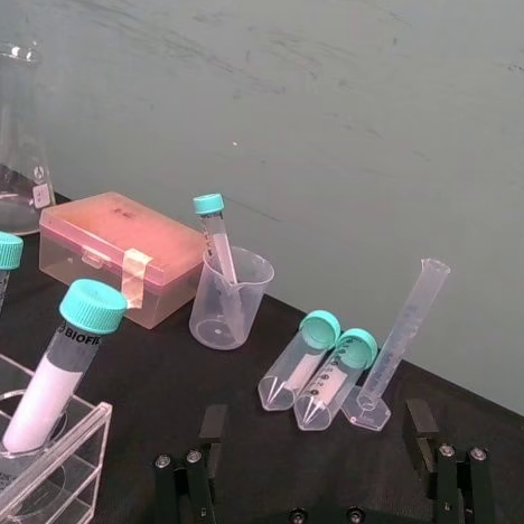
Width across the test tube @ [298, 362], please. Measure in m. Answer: about 0.030 meters
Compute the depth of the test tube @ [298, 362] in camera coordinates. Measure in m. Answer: about 0.353 meters
